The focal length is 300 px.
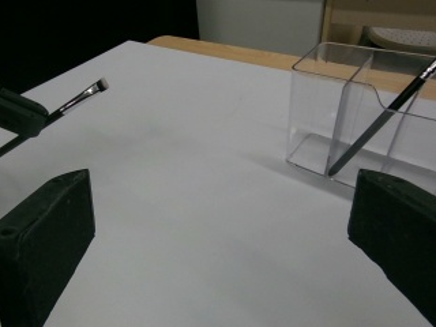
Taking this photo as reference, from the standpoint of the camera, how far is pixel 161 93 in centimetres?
44.2

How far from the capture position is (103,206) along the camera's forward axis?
28.4 cm

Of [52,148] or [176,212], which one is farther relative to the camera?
[52,148]

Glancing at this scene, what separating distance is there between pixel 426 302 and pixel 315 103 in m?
0.191

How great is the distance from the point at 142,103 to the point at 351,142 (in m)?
0.293

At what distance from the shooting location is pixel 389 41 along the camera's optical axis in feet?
5.335

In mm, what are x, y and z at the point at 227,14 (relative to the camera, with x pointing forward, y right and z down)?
(1610, 53, -810)

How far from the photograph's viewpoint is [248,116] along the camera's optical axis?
1.228ft

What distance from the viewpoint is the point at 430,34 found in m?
1.618

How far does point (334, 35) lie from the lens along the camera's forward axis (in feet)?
4.876

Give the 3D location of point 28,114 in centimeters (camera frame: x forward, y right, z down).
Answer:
(23.4, -15.9, -4.1)

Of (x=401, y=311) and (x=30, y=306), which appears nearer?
(x=30, y=306)

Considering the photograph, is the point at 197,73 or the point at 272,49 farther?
the point at 272,49

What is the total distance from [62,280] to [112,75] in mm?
500

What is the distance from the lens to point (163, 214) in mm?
271

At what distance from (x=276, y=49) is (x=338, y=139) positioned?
145.8 cm

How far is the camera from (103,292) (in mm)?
219

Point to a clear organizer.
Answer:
[383,116]
